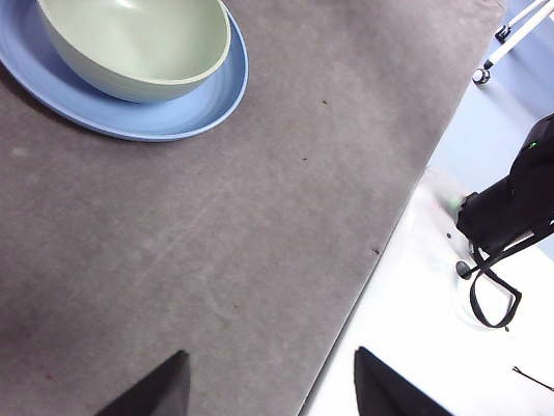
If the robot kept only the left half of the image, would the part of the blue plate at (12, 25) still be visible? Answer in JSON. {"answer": "yes"}
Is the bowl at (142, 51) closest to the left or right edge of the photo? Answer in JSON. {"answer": "left"}
